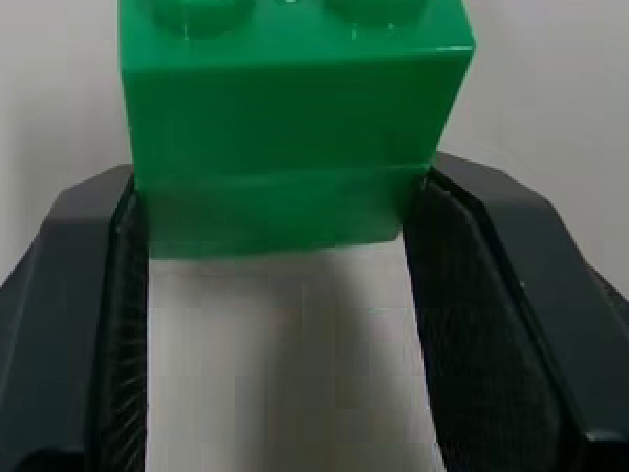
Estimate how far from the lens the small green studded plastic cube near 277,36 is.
7.7 centimeters
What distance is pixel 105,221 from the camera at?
8.1 centimeters
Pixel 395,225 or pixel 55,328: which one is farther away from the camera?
Pixel 395,225
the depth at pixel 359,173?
9.1 centimeters
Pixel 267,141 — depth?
8.5 centimeters
